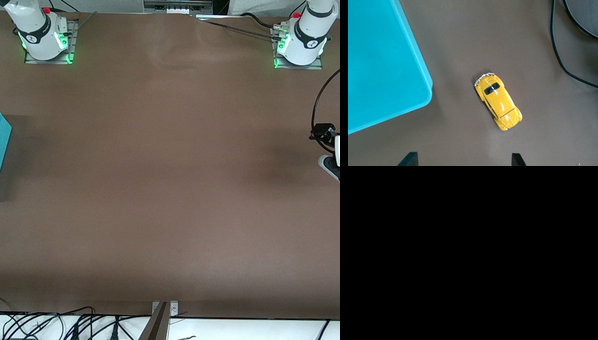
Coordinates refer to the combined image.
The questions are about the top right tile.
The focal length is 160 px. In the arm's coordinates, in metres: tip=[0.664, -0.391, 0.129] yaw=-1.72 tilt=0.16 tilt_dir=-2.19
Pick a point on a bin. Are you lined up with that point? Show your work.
Bin: pixel (406, 82)
Spot straight below the gripper: (460, 118)
Offset right in the picture ≈ -0.087 m
Offset up in the picture ≈ 0.070 m
Picture right, in the arm's axes = (cos(yaw), sin(yaw)) = (cos(-1.72), sin(-1.72)) = (-0.149, -0.989)
Picture up, in the arm's axes = (-sin(yaw), cos(yaw)) = (0.989, -0.149)
Move = offset right · picture right + offset up · picture up = -0.087 · (-0.149, -0.989) + 0.070 · (0.989, -0.149) = (0.082, 0.076) m
Goal = tip + move = (0.664, -0.391) + (0.082, 0.076) = (0.746, -0.315) m
Length of the move = √(0.082² + 0.076²) = 0.112 m
Lined up (within 0.02 m)? 0.112 ≥ 0.02, so no
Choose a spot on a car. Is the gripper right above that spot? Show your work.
Car: pixel (498, 101)
Spot straight below the gripper: (460, 118)
Offset right in the picture ≈ 0.062 m
Offset up in the picture ≈ 0.037 m
Picture right, in the arm's axes = (cos(yaw), sin(yaw)) = (cos(-1.72), sin(-1.72)) = (-0.149, -0.989)
Picture up, in the arm's axes = (-sin(yaw), cos(yaw)) = (0.989, -0.149)
Move = offset right · picture right + offset up · picture up = 0.062 · (-0.149, -0.989) + 0.037 · (0.989, -0.149) = (0.027, -0.067) m
Goal = tip + move = (0.664, -0.391) + (0.027, -0.067) = (0.691, -0.458) m
Length of the move = √(0.027² + (-0.067)²) = 0.072 m
Lined up (within 0.02 m)? 0.072 ≥ 0.02, so no
